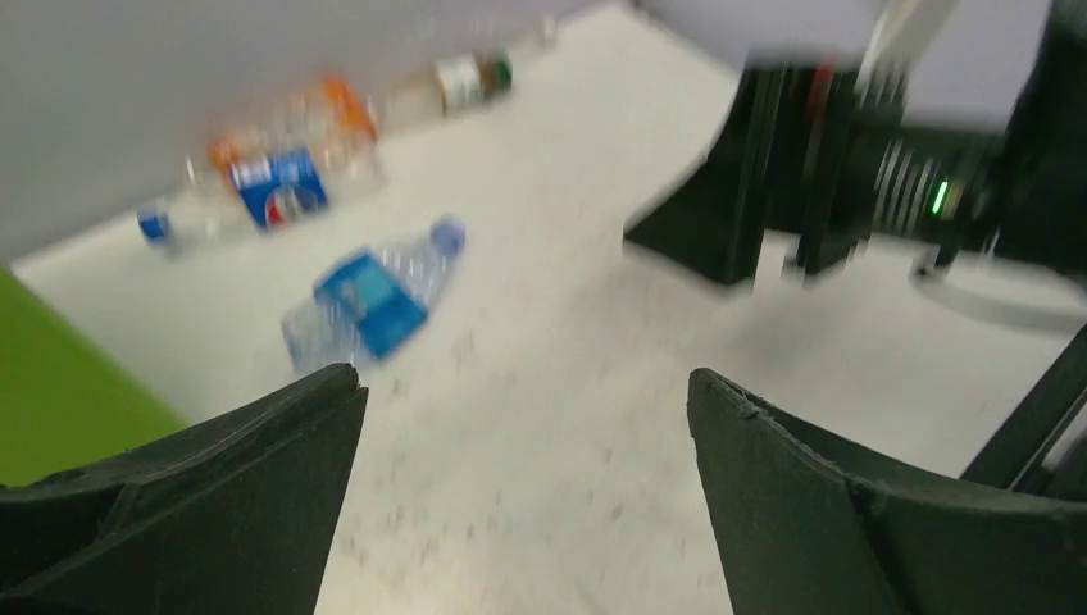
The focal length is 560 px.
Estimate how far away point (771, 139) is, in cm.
22.3
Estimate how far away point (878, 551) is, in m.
0.063
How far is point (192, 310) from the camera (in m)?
0.519
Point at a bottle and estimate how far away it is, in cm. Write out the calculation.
Pixel: (372, 301)
Endpoints: (293, 365), (463, 230)
Apparent span = √((463 - 293)² + (365 - 230)²) = 217 px
True span ≈ 20.8 cm
Distance from the camera = focal length · true span / apparent span = 560 · 20.8 / 217 = 53.7 cm
